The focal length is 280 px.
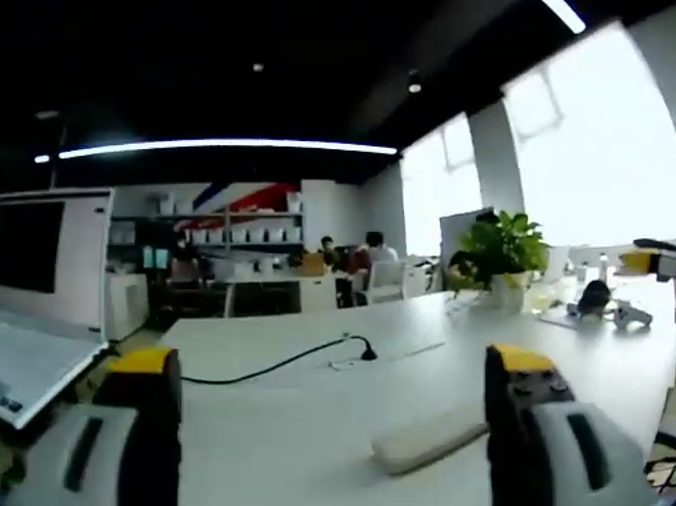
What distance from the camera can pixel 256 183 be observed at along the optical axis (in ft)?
16.87

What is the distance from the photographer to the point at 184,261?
404.4cm

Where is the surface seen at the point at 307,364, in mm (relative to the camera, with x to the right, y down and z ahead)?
(-69, 255, 600)

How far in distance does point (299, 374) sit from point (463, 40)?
9.275 ft

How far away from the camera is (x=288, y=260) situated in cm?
353.7

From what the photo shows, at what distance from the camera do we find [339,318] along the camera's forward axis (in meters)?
1.04

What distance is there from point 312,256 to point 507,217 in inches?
91.42

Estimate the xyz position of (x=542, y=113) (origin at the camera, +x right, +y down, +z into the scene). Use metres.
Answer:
(1.962, -1.263, 1.877)

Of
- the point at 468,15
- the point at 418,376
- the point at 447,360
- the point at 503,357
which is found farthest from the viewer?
the point at 468,15

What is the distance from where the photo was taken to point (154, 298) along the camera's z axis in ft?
11.26

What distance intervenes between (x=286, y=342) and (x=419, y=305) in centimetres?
64.7

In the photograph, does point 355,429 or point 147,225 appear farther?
point 147,225

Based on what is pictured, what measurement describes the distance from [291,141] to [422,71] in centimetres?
199.2

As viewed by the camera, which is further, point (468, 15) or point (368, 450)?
point (468, 15)

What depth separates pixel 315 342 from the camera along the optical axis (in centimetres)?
76.1

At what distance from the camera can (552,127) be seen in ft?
5.92

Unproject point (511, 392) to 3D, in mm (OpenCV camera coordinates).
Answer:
(54, 45, 67)

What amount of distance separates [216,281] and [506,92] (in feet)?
14.85

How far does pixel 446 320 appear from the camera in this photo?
0.88 m

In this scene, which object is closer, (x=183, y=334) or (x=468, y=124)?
(x=183, y=334)

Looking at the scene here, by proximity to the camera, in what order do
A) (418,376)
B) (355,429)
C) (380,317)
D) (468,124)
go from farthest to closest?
(468,124)
(380,317)
(418,376)
(355,429)

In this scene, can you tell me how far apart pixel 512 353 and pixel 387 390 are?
1.371 feet

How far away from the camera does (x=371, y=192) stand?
18.108 feet
